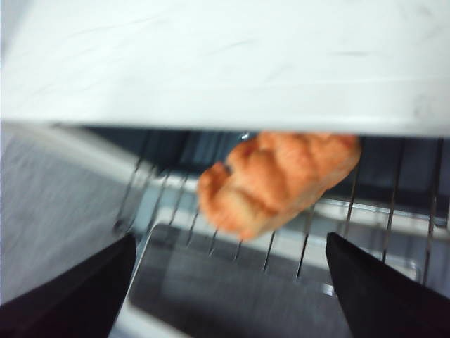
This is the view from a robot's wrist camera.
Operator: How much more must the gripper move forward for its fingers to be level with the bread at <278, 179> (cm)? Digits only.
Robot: 6.2
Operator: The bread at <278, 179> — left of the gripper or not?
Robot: No
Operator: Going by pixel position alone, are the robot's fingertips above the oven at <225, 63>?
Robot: No
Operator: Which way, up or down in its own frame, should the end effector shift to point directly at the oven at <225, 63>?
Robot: up
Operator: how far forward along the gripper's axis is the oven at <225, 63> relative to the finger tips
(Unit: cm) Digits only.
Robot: 1.4
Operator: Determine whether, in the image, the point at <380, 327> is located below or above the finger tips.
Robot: Below
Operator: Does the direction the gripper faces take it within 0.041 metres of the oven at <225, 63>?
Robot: No
